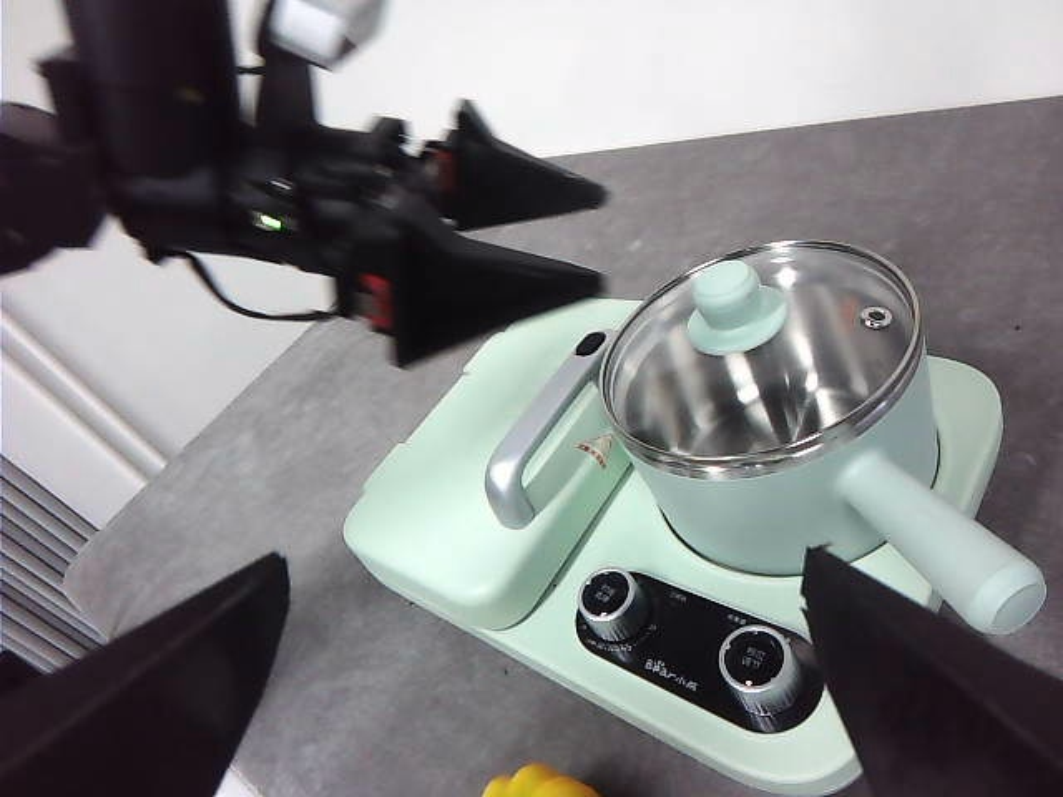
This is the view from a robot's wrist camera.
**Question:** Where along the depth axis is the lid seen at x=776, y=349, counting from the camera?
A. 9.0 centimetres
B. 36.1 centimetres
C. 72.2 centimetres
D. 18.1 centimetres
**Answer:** B

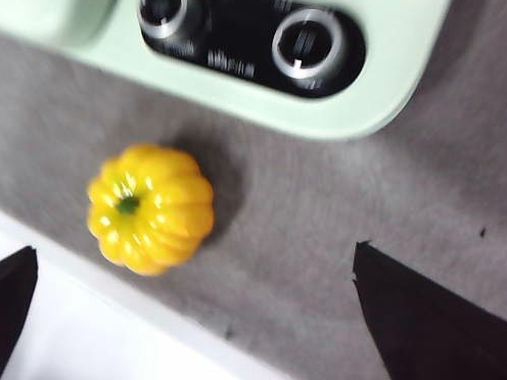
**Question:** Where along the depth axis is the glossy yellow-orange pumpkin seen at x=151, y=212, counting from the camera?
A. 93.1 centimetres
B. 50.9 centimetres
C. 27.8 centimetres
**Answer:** C

